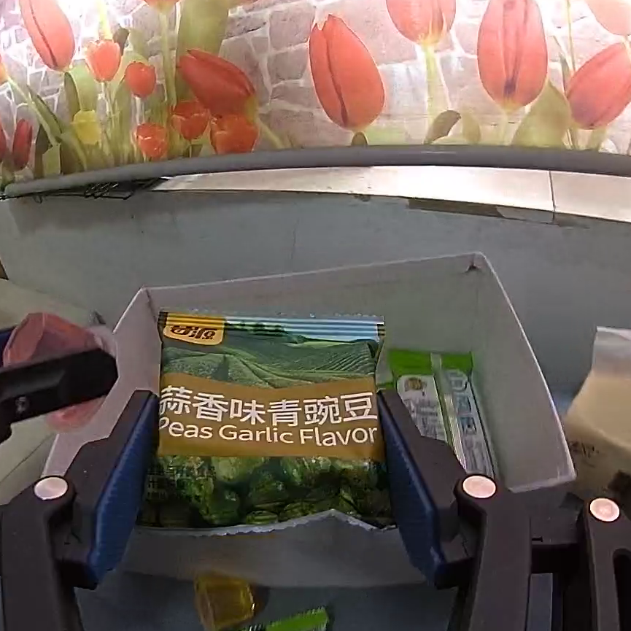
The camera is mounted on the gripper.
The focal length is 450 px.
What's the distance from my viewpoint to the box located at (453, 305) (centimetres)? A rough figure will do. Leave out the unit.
35
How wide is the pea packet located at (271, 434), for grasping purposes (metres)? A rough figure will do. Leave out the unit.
0.06
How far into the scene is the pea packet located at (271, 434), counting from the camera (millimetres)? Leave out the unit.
104
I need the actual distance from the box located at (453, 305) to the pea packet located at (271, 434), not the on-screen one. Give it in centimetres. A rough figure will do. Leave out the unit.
29
